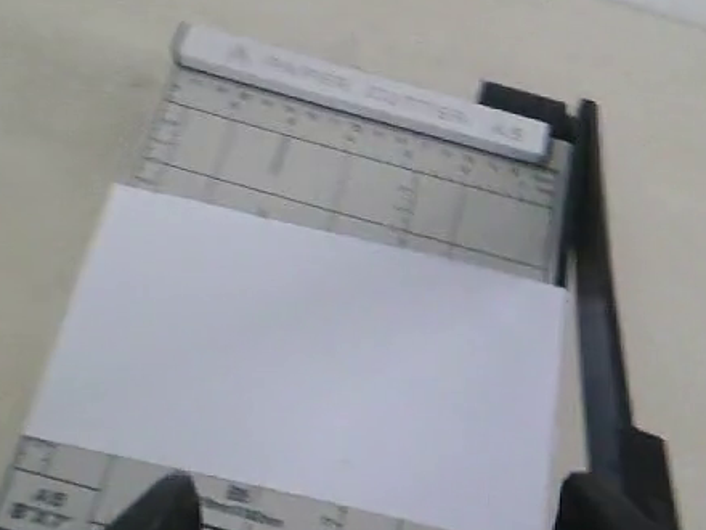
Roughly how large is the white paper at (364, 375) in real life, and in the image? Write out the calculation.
Actual size: about 18.6 cm
Edges: (69, 309), (556, 418)
Size in the image = sqrt((556 - 69)^2 + (418 - 309)^2) = 499 px
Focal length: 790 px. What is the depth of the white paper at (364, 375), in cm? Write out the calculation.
Depth = focal length * actual size / size in the image = 790 * 18.6 / 499 = 29.4 cm
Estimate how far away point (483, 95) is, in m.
0.358
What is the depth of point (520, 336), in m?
0.313
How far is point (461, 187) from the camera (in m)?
0.340
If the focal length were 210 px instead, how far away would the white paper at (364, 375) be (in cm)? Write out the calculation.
Depth = focal length * actual size / size in the image = 210 * 18.6 / 499 = 7.8 cm
